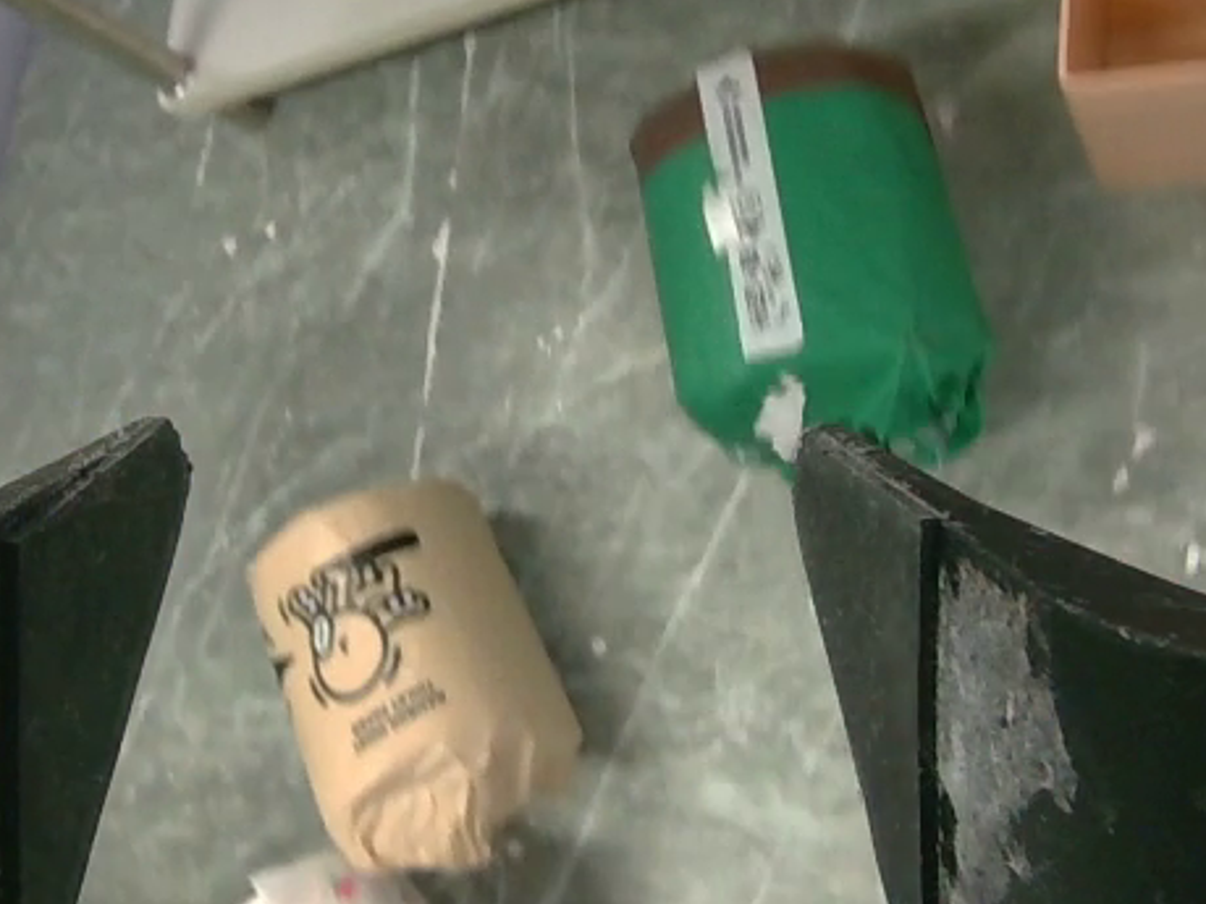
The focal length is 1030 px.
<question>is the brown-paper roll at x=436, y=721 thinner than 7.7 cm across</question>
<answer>no</answer>
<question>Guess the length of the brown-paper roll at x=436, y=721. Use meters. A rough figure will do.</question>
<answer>0.15 m</answer>
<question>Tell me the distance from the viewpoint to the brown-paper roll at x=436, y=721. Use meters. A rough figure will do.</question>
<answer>0.38 m</answer>
